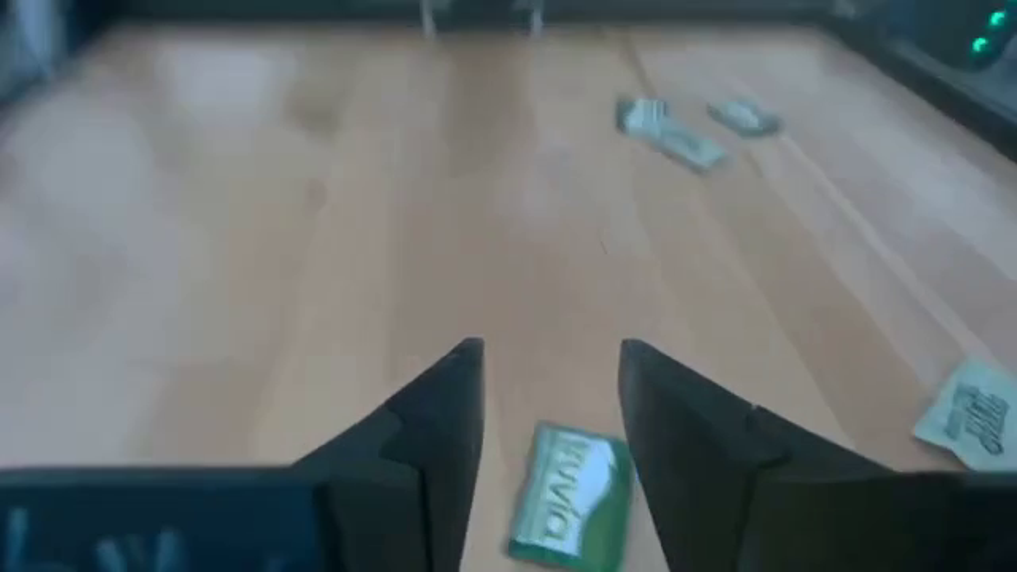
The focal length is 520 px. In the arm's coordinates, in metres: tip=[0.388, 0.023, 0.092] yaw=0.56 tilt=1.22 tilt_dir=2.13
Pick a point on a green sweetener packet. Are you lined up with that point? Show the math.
Green sweetener packet: at (569, 526)
Going straight down, the gripper lands at: (536, 557)
Gap right in the picture ≈ 0.011 m
Gap up in the picture ≈ 0.010 m
Picture right, in the arm's axes = (cos(yaw), sin(yaw)) = (cos(0.56), sin(0.56)) = (0.847, 0.531)
Picture up, in the arm's axes = (-sin(yaw), cos(yaw)) = (-0.531, 0.847)
Move = gap right × picture right + gap up × picture up = 0.011 × (0.847, 0.531) + 0.010 × (-0.531, 0.847) = (0.004, 0.014) m
New position = tip + move = (0.388, 0.023) + (0.004, 0.014) = (0.392, 0.037) m
Distance to move = √(0.004² + 0.014²) = 0.015 m
Lined up (within 0.02 m)? 0.015 < 0.02, so yes
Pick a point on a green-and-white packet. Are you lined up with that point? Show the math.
Green-and-white packet: at (970, 423)
Going straight down, the gripper lands at: (536, 557)
Gap right in the picture ≈ 0.184 m
Gap up in the picture ≈ 0.056 m
Picture right, in the arm's axes = (cos(yaw), sin(yaw)) = (cos(0.56), sin(0.56)) = (0.847, 0.531)
Picture up, in the arm's axes = (-sin(yaw), cos(yaw)) = (-0.531, 0.847)
Move = gap right × picture right + gap up × picture up = 0.184 × (0.847, 0.531) + 0.056 × (-0.531, 0.847) = (0.126, 0.145) m
New position = tip + move = (0.388, 0.023) + (0.126, 0.145) = (0.514, 0.168) m
Distance to move = √(0.126² + 0.145²) = 0.192 m
Lined up (within 0.02 m)? 0.192 ≥ 0.02, so no
